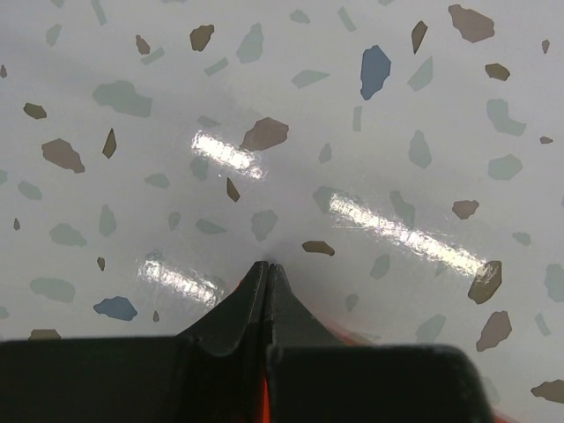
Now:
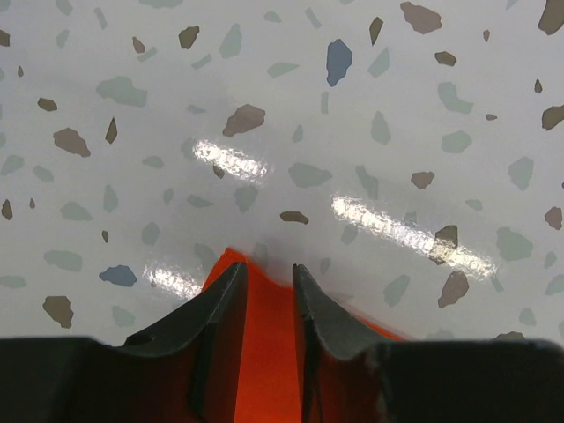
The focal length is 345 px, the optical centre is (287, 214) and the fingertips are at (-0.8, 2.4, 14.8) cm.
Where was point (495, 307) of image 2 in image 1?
[540, 352]
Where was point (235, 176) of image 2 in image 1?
[252, 199]
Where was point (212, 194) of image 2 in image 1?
[225, 219]
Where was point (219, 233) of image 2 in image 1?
[233, 263]
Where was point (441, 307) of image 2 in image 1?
[479, 350]
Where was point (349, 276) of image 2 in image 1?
[378, 314]
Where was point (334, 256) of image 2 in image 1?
[362, 292]
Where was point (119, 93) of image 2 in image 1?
[119, 101]
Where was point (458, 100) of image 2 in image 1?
[510, 119]
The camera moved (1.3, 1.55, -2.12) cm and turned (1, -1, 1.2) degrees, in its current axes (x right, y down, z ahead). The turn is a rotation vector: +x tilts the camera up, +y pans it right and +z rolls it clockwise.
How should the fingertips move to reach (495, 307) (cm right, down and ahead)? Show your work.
Match in image 1: (540, 352)
Lens distortion: small
Corrected for the turn = (540, 352) rotated by (-1, 1, -1.2) degrees = (554, 355)
Parallax in x = 554 − 495 = 59 px
Pixels from centre = 554 − 287 = 267 px
Depth = (focal length × move right − pixels from centre × move ahead) ÷ parallax = (345 × 1.3 − 267 × (-2.12)) ÷ 59 = (448.5 − (-566.04)) ÷ 59 = 1014.54 ÷ 59 = 17.2 cm
Right of the camera ≈ 10.6 cm
Down from the camera ≈ 4.7 cm
Offset = (right, down, depth) − fingertips = (10.6, 4.7, 17.2) − (-0.8, 2.4, 14.8) = (11.4, 2.3, 2.4) cm
Between the fingers? no
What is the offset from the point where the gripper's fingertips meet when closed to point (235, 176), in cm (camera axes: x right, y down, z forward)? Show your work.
Match in image 1: (252, 199)
Lens distortion: small
Corrected for the turn = (252, 199) rotated by (-1, 1, -1.2) degrees = (258, 206)
Parallax in y = 206 − 176 = 30 px
Pixels from centre = 206 − 214 = -8 px
Depth = (focal length × move down − pixels from centre × move ahead) ÷ parallax = (345 × 1.55 − (-8) × (-2.12)) ÷ 30 = (534.75 − 16.96) ÷ 30 = 517.79 ÷ 30 = 17.3 cm
Right of the camera = (x − centre x) × depth ÷ focal length = (235 − 287) × 17.3 ÷ 345 = -2.6 cm
Down from the camera = (y − centre y) × depth ÷ focal length = (176 − 214) × 17.3 ÷ 345 = -1.9 cm
Offset = (right, down, depth) − fingertips = (-2.6, -1.9, 17.3) − (-0.8, 2.4, 14.8) = (-1.8, -4.3, 2.5) cm
Between the fingers? no
